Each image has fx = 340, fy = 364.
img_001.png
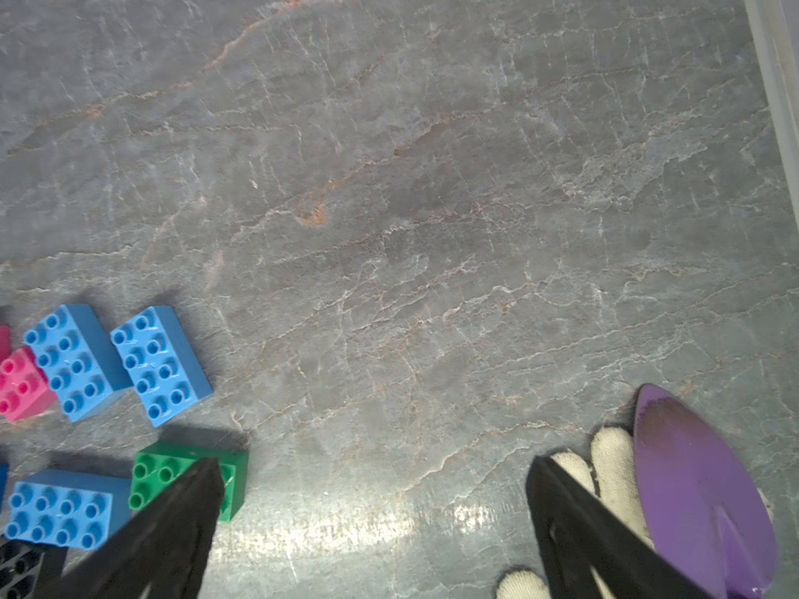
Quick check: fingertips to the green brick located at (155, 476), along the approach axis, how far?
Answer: 7.4 centimetres
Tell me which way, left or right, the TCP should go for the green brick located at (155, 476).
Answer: left
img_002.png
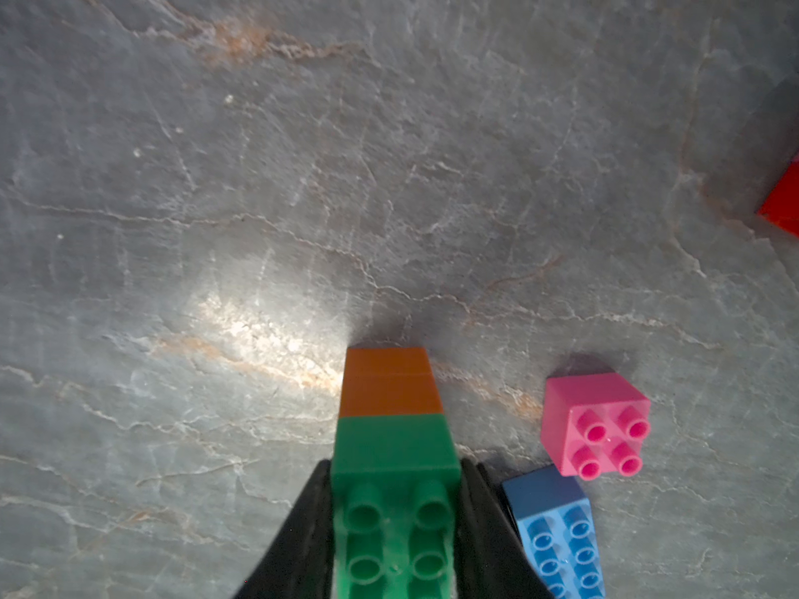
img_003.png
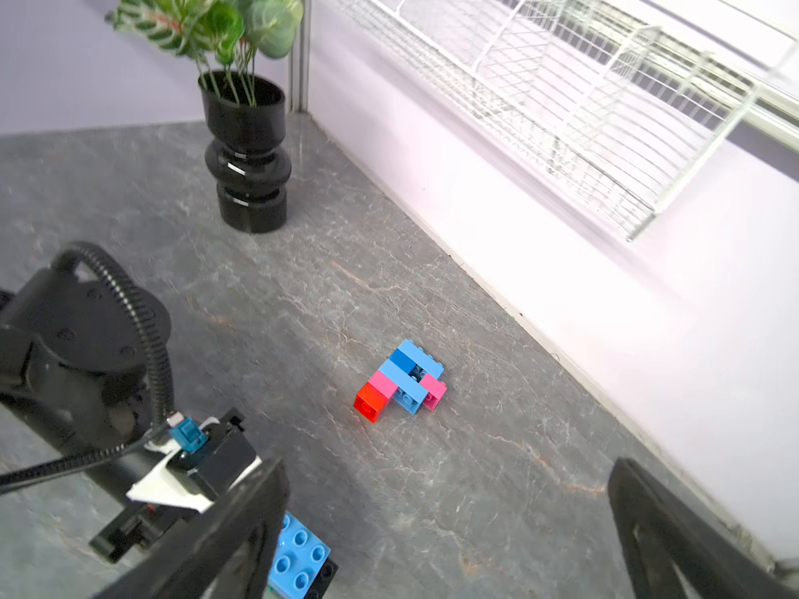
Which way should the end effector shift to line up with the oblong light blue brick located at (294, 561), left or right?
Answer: left
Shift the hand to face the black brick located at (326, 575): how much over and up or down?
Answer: left by 8.3 centimetres / down by 17.9 centimetres
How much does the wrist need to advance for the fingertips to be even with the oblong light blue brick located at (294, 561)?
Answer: 6.2 centimetres
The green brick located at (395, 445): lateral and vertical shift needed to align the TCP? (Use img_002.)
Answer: right by 0.1 centimetres / up by 1.5 centimetres
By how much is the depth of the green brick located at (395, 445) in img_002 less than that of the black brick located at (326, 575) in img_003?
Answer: 14.3 centimetres
